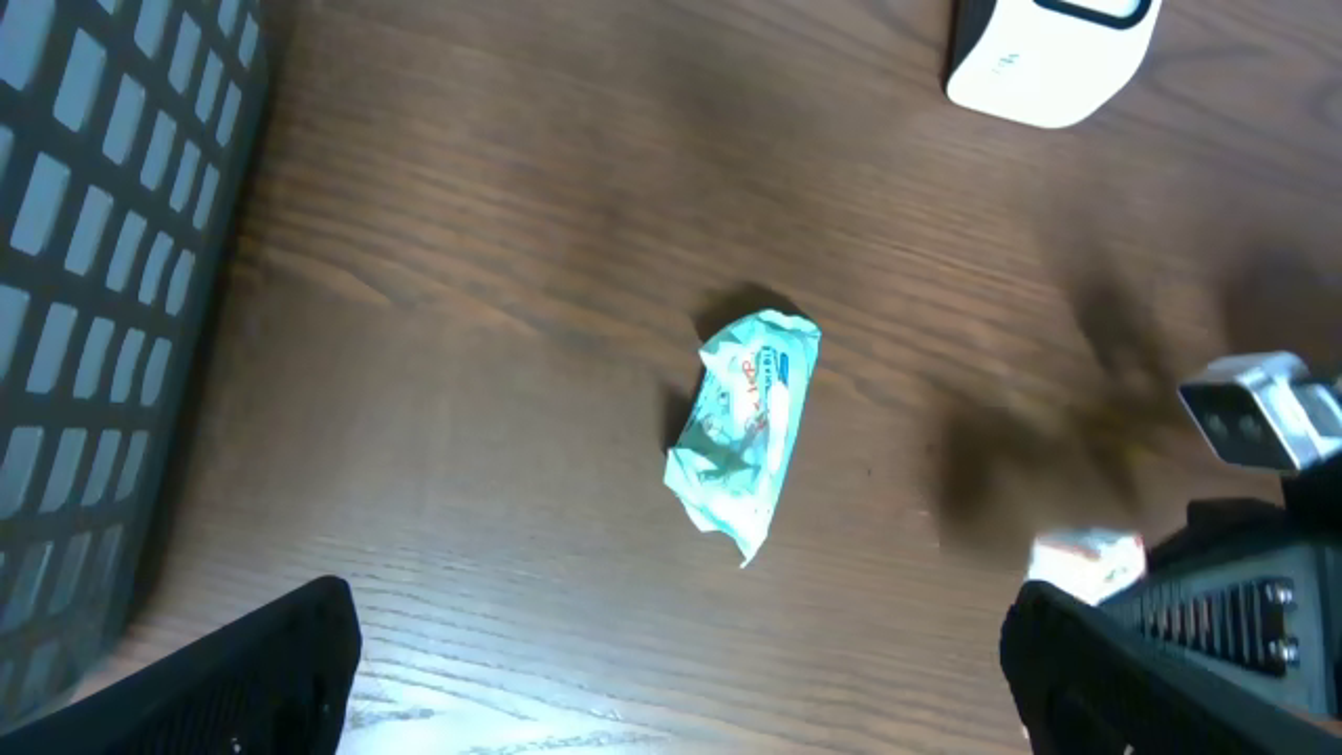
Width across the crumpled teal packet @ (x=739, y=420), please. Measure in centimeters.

5.1 cm.

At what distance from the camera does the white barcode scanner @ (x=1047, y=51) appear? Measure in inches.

14.0 in.

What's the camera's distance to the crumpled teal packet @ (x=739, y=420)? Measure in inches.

12.9 in.

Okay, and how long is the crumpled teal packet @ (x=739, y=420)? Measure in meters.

0.113 m.

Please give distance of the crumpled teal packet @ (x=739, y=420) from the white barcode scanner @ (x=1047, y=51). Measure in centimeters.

25.5 cm.

